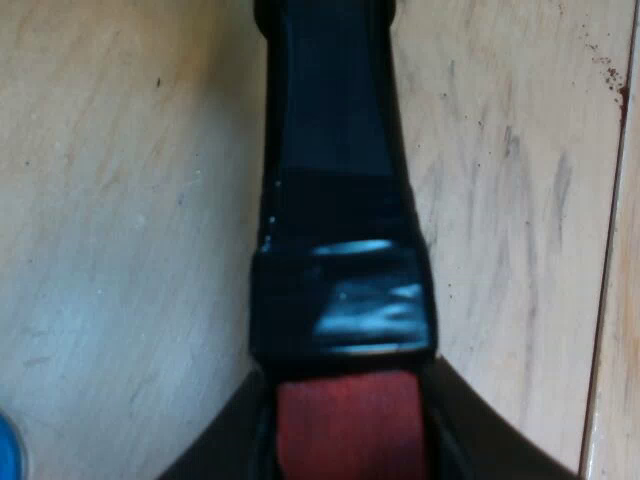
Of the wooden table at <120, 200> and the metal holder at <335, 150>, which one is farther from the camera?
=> wooden table
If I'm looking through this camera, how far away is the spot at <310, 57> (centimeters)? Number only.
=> 11
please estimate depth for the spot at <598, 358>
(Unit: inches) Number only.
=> 8
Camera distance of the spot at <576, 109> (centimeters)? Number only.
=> 24
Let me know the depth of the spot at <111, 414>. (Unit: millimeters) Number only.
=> 189
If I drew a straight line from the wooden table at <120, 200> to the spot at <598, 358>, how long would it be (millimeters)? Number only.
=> 173
